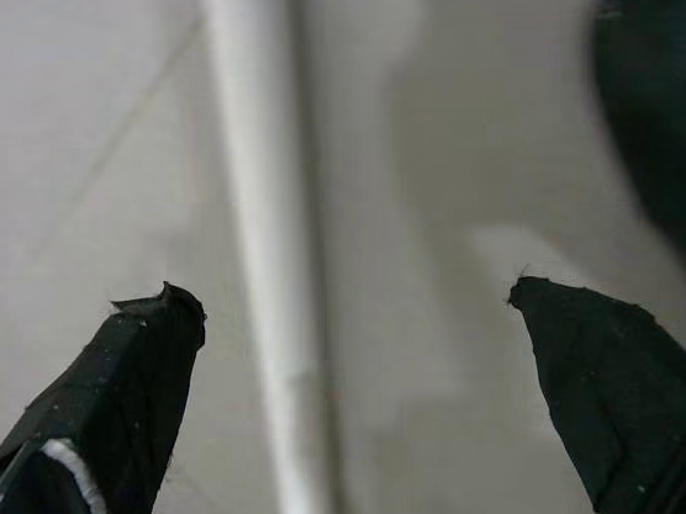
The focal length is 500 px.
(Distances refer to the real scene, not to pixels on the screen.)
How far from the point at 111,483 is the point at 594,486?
0.232 ft

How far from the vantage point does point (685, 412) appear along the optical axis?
0.06 metres

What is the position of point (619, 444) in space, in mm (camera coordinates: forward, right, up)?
(72, 39, -27)

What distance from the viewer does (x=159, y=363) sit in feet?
0.26

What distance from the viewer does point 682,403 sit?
64 millimetres

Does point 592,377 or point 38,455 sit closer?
point 38,455

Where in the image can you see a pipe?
(269, 337)

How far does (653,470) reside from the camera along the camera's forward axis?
6.7cm

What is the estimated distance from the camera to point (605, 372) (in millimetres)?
77

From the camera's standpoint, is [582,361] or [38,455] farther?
[582,361]

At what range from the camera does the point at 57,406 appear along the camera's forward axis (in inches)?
2.48

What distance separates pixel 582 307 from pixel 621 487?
28 mm

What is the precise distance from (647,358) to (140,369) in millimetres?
73

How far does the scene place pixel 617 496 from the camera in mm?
73

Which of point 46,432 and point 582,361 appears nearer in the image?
point 46,432

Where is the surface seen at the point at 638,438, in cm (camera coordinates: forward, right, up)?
(6.9, 4.0, -2.5)

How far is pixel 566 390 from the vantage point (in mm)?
84
